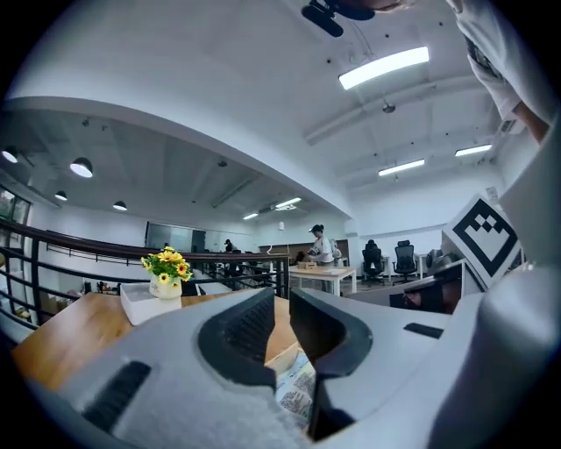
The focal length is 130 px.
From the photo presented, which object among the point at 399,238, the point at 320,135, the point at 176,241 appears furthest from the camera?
the point at 176,241

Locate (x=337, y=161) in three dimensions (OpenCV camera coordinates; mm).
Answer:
(1655, -1791, 3411)

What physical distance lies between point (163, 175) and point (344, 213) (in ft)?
20.31

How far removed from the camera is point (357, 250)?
161.30 inches

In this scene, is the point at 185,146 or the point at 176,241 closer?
the point at 185,146

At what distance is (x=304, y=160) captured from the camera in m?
2.52

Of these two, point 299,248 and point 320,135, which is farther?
point 299,248

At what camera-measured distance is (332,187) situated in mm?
3375

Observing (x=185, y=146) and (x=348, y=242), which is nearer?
(x=185, y=146)

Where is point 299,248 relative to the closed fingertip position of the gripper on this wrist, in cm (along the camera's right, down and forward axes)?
(87.0, 104.6, 579.5)

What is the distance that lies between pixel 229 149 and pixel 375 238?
15.554 ft

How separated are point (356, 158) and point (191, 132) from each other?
3.82m

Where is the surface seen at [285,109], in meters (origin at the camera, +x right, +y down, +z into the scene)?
(0.104, -2.230, 2.088)

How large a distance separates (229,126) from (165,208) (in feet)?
17.89

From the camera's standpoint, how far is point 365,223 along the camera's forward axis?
13.507 ft

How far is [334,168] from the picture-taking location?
3.73 metres

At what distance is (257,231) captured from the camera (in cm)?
660.5

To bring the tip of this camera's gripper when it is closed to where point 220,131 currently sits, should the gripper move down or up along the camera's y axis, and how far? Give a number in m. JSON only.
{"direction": "up", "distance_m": 1.066}

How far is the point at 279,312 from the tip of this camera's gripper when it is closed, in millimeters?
532

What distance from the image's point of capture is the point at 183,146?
8.927 feet

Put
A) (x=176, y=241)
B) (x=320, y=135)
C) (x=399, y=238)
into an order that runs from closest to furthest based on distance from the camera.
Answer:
(x=320, y=135) → (x=399, y=238) → (x=176, y=241)

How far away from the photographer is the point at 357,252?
13.416 feet

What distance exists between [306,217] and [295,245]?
1.34 metres

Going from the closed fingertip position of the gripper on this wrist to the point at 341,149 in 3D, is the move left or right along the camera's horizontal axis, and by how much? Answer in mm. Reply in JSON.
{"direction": "right", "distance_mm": 1567}

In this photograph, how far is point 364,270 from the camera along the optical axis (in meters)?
3.39

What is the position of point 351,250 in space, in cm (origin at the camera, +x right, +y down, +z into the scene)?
(249.1, 90.1, 422.2)

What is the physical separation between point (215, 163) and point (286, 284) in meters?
3.79
